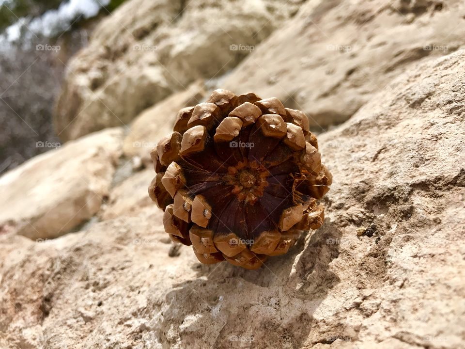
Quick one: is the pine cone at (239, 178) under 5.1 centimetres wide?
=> No
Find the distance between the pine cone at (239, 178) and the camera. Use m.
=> 0.233 metres
